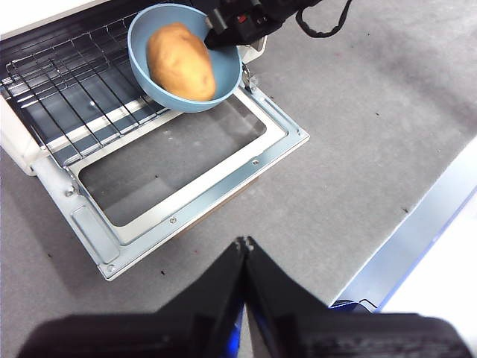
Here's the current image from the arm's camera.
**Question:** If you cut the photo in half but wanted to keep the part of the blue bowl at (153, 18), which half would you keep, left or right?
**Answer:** left

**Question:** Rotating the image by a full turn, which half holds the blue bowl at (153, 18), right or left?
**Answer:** left

